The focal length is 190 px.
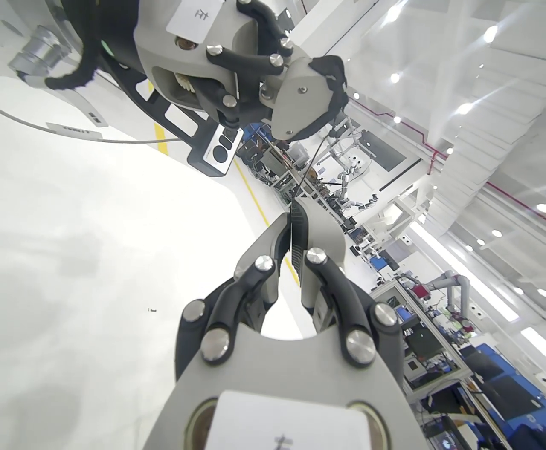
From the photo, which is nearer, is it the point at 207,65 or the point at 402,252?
the point at 207,65

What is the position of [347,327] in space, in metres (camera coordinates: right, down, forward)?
(0.022, 0.045, 0.072)

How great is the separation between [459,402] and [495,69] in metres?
4.754

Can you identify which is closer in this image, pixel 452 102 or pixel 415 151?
pixel 452 102

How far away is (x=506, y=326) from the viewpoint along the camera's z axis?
5.255 metres

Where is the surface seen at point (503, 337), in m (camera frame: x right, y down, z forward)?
(5.948, 3.527, 5.263)

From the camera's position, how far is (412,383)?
6.775 feet

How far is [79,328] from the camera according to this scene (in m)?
0.205

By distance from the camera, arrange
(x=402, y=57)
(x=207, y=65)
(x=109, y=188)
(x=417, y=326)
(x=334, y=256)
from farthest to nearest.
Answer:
(x=402, y=57), (x=417, y=326), (x=109, y=188), (x=207, y=65), (x=334, y=256)

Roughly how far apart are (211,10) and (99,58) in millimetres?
98

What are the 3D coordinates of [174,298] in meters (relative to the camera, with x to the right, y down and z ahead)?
(-0.187, 0.143, 0.309)

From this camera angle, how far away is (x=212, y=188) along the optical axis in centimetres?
67.4

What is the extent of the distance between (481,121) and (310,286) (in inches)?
216.55

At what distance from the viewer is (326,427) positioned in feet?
0.161

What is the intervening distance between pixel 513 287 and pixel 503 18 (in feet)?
22.247

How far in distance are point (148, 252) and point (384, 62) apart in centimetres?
666.4

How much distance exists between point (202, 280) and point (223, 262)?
86 millimetres

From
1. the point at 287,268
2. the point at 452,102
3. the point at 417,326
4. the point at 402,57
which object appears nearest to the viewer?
the point at 417,326

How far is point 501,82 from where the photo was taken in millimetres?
3170

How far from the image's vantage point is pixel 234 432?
0.047 meters

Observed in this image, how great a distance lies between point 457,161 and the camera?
4.645 metres

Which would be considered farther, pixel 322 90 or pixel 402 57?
pixel 402 57

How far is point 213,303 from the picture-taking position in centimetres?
8.8
